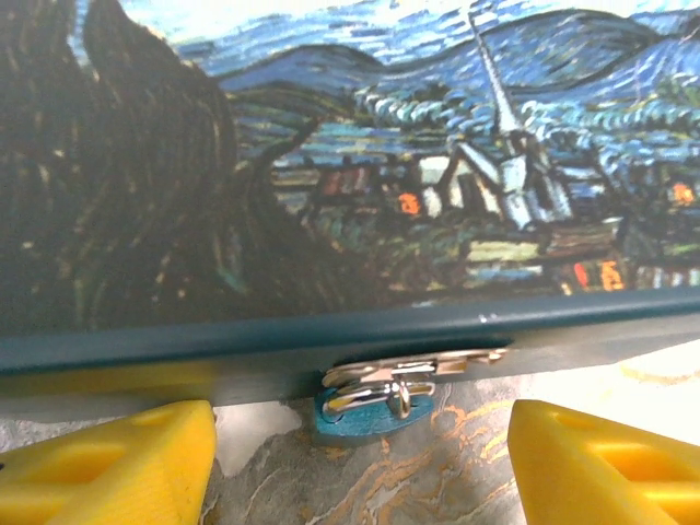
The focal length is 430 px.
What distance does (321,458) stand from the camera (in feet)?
0.34

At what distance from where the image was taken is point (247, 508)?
99 mm

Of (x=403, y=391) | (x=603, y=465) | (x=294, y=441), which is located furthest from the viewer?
(x=294, y=441)

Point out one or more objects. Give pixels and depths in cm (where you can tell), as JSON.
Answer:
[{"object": "box", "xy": [328, 165]}, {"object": "padlock", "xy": [363, 420], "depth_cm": 9.1}]

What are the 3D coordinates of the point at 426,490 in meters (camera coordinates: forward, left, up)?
(0.105, -0.017, -0.056)

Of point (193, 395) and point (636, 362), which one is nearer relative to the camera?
point (193, 395)

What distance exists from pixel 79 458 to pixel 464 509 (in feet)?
0.28

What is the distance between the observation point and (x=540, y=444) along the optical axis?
7.8cm

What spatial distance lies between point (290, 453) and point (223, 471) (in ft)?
0.05

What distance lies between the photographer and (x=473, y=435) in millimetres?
111

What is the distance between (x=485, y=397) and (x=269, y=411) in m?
0.06

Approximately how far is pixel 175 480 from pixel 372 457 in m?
0.05

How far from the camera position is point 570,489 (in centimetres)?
6.8

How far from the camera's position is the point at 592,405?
11.8cm

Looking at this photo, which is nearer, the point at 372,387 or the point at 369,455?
the point at 372,387

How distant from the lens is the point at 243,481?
0.331 ft

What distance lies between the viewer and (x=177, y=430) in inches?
3.02

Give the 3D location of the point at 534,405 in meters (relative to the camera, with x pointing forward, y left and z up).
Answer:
(0.084, -0.035, -0.028)
